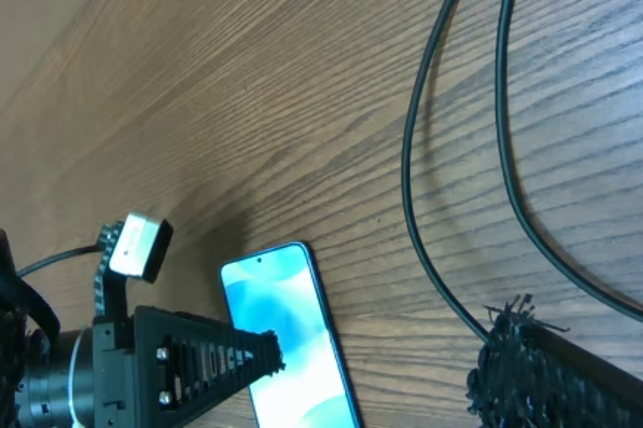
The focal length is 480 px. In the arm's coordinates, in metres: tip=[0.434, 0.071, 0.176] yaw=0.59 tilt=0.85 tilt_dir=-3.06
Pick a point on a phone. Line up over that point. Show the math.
Phone: pixel (303, 397)
Where the gripper would land: (533, 219)
Error right in the picture ~ -0.136 m
Error up in the picture ~ -0.141 m
Picture right, in the arm's axes = (cos(yaw), sin(yaw)) = (cos(0.59), sin(0.59)) = (0.831, 0.556)
Picture up, in the arm's axes = (-sin(yaw), cos(yaw)) = (-0.556, 0.831)
Move = error right * picture right + error up * picture up = -0.136 * (0.831, 0.556) + (-0.141) * (-0.556, 0.831) = (-0.035, -0.193) m
Target = tip + move = (0.434, 0.071) + (-0.035, -0.193) = (0.399, -0.122) m
Length of the move = sqrt((-0.035)**2 + (-0.193)**2) = 0.196 m
Lined up to begin with (within 0.02 m)? 0.196 >= 0.02, so no
